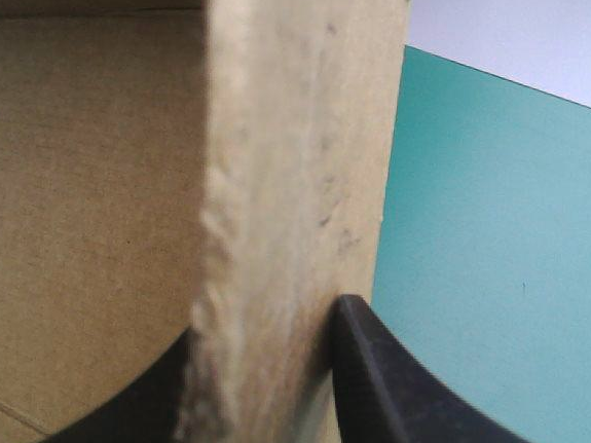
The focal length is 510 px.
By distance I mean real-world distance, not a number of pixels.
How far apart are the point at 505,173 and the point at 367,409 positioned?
1.504 feet

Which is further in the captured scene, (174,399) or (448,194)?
(448,194)

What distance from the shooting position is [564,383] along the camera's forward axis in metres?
0.405

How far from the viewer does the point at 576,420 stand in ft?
1.286

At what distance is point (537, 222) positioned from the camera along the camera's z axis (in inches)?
18.47

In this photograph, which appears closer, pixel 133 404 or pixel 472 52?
pixel 133 404

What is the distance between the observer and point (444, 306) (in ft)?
1.462

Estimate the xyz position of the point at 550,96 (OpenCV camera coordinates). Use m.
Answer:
(0.263, -0.130, 0.530)

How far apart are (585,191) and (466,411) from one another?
0.469m

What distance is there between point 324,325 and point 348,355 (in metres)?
0.014

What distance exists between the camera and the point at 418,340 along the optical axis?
1.427 feet

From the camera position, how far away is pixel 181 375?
84mm

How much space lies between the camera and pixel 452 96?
546 millimetres

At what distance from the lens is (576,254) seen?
1.480 ft

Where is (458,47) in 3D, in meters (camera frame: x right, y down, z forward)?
(0.181, -0.193, 0.562)

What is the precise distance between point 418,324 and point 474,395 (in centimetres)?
6.7

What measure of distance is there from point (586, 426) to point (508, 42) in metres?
0.382

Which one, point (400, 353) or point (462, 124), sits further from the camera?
point (462, 124)

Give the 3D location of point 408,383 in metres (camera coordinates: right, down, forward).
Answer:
(0.018, 0.026, 0.083)

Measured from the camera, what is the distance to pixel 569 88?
0.519 meters

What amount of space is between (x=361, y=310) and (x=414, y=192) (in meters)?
0.406
